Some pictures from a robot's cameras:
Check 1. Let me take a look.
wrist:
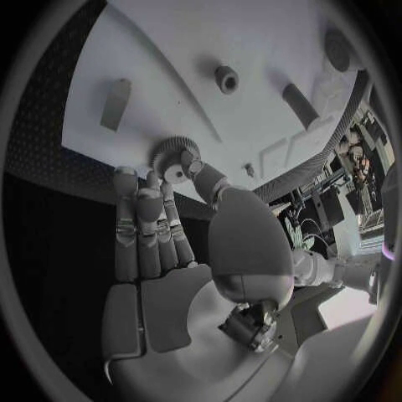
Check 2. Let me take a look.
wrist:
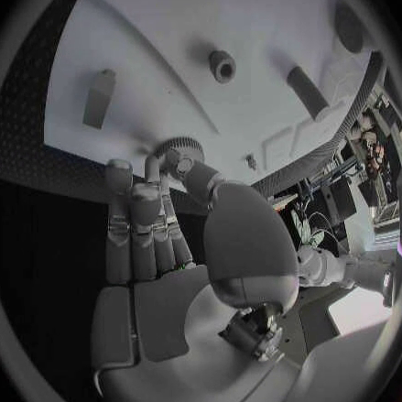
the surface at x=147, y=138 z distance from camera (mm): 107
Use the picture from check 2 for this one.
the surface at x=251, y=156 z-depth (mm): 186
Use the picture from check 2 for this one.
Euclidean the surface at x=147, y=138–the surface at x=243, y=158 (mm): 148
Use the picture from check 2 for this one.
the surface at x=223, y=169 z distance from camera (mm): 207
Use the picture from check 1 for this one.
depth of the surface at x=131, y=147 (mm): 101
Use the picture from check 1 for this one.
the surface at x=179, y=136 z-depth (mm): 110
